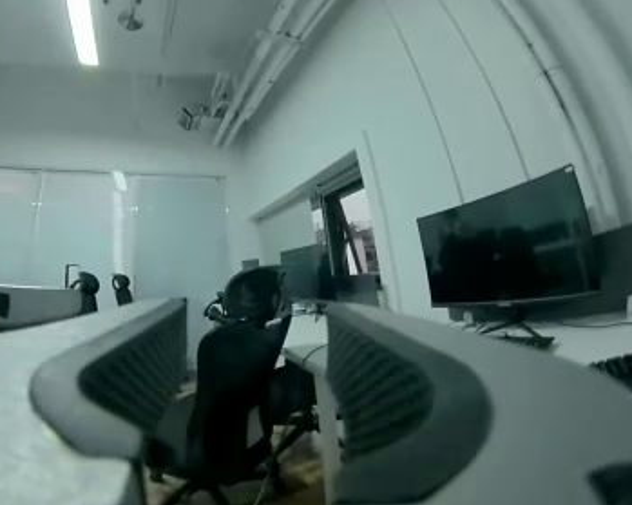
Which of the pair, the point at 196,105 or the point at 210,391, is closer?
the point at 210,391

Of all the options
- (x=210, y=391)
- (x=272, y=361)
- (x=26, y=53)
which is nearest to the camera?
(x=210, y=391)

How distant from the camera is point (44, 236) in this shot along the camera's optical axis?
7.090 feet

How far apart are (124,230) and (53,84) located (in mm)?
2314

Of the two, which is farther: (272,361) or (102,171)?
(102,171)

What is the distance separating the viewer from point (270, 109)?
2.704 metres

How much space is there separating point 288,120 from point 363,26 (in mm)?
1167

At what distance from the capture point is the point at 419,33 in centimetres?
113.7

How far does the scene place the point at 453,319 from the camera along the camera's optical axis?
1.174m

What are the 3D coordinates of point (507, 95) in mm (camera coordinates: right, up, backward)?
(821, 575, -909)

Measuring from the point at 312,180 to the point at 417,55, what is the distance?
127.3 cm

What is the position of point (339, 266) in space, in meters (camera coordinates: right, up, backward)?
(0.201, -0.126, -2.417)

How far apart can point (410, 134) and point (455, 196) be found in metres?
0.412

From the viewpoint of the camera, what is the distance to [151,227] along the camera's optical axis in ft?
9.283

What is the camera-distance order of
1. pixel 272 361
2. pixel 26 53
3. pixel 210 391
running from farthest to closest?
pixel 26 53, pixel 272 361, pixel 210 391

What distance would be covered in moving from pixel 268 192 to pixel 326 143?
1129 millimetres

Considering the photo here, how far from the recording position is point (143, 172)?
9.113ft

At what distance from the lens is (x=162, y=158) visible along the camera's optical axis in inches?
114.13

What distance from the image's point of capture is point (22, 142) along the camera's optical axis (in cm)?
194.3

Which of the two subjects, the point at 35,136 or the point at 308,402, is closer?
the point at 308,402

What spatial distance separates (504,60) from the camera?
2.845 feet

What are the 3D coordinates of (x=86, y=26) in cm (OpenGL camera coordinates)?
(-163.3, 152.7, -105.7)

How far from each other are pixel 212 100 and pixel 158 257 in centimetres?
201.1
